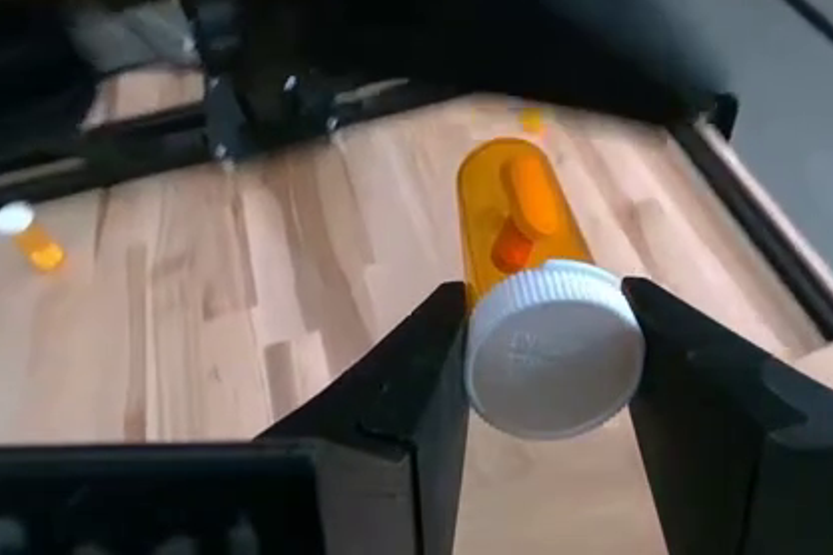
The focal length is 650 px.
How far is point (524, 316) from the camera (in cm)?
8.6
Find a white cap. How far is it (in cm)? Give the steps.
Location: (552, 338)
Edge pixels: (516, 274), (583, 430)
Apparent size = √((583 − 516)² + (430 − 274)²) = 170 px
Actual size ≈ 2.5 cm
Distance = focal length × actual size ÷ apparent size = 650 × 2.5 ÷ 170 = 9.6 cm
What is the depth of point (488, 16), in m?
0.107
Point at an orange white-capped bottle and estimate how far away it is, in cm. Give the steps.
Location: (16, 224)
Edge pixels: (0, 208), (62, 261)
Apparent size = √((62 − 0)² + (261 − 208)²) = 82 px
Actual size ≈ 6.5 cm
Distance = focal length × actual size ÷ apparent size = 650 × 6.5 ÷ 82 = 51.5 cm
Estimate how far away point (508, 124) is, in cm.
65.1
